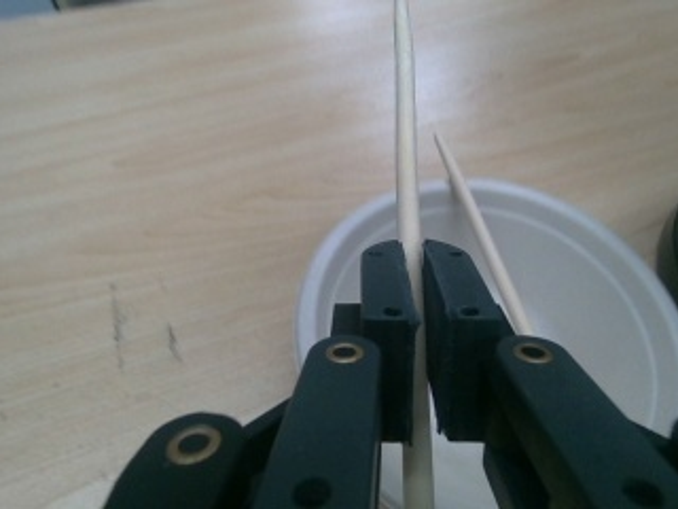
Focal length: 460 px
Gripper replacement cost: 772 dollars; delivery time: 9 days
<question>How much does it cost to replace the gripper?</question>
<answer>Replacing the gripper costs 772 dollars.</answer>
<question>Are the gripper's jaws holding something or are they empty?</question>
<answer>The jaws are closed around a long, thin, pale stick.</answer>
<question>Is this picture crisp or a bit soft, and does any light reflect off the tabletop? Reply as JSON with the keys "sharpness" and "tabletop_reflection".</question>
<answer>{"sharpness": "a bit soft", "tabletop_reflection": true}</answer>
<question>From the camera, how far is the surface at (64,274)?</question>
<answer>22.0 cm</answer>
<question>camera to the white bowl located at (592,276) distance pls</question>
<answer>18.5 cm</answer>
<question>How much deeper does the surface at (384,100) sit in the image than the surface at (28,361)?</question>
<answer>10.5 cm</answer>
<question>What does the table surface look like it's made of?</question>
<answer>Light wood or wood-effect laminate</answer>
